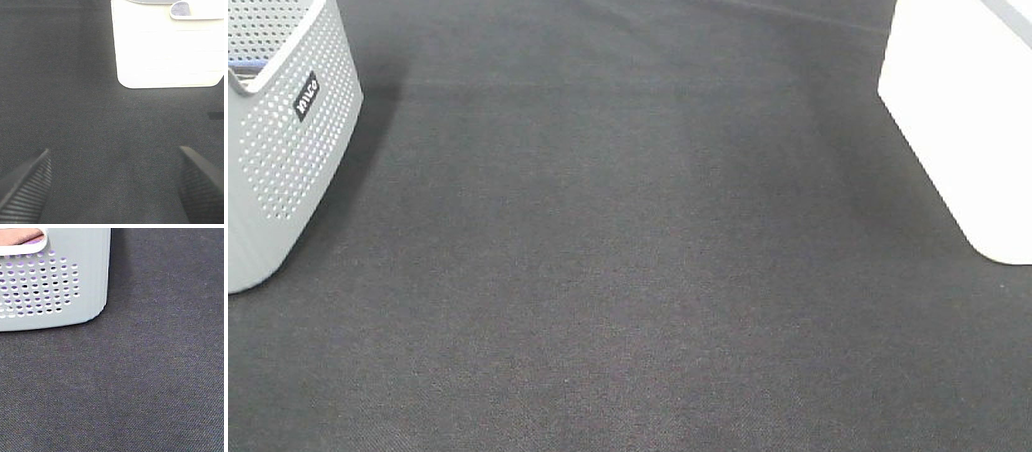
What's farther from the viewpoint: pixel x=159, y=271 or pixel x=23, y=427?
pixel x=159, y=271
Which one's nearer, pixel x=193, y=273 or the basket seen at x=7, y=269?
the basket seen at x=7, y=269
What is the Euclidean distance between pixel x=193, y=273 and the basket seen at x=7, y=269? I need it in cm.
24.0cm
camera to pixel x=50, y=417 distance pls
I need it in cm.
37.7cm
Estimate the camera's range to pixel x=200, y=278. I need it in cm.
49.0cm
